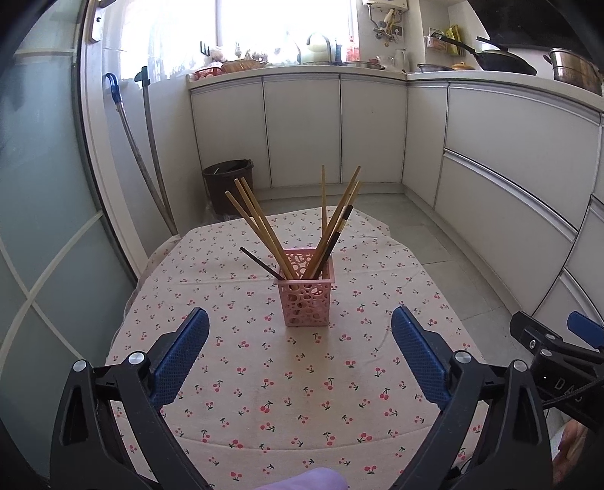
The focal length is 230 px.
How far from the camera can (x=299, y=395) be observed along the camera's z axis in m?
0.258

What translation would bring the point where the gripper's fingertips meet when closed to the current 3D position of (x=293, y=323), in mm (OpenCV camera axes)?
(-13, 86, 221)

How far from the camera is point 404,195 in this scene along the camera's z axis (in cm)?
142.0

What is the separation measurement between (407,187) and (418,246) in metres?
0.546

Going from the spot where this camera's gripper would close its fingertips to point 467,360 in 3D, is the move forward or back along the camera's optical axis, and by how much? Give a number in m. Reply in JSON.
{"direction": "back", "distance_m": 0.070}

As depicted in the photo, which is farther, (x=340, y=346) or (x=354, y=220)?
(x=354, y=220)

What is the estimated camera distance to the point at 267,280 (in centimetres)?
44.6

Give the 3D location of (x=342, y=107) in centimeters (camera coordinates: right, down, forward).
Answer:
(21.7, -75.4, 109.5)

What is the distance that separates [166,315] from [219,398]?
0.662 feet

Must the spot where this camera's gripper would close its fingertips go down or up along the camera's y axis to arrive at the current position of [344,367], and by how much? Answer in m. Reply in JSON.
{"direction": "down", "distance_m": 0.134}

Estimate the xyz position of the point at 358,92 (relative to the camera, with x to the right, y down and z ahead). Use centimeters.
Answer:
(30.8, -83.7, 104.5)

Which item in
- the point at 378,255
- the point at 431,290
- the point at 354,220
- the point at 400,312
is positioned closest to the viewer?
the point at 400,312

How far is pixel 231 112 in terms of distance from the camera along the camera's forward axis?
1062 millimetres

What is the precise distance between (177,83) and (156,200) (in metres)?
0.717

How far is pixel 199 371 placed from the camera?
11.16 inches

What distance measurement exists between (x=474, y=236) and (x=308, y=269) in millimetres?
811

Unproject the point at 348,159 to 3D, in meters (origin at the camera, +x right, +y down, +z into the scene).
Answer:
(0.270, -0.505, 1.277)

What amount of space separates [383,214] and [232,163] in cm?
87.1

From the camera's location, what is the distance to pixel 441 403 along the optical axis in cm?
5.5

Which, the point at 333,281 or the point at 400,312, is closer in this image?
the point at 400,312

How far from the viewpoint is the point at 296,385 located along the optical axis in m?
0.272

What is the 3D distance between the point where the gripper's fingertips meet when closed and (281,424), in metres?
0.208

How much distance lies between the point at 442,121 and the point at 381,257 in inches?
32.84

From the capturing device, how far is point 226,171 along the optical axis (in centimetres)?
117.7

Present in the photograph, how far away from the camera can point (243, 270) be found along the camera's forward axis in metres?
0.471

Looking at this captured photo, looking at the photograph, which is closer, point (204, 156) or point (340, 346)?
point (340, 346)

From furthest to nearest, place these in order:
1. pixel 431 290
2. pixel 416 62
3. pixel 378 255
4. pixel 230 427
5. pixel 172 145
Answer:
pixel 416 62, pixel 172 145, pixel 378 255, pixel 431 290, pixel 230 427
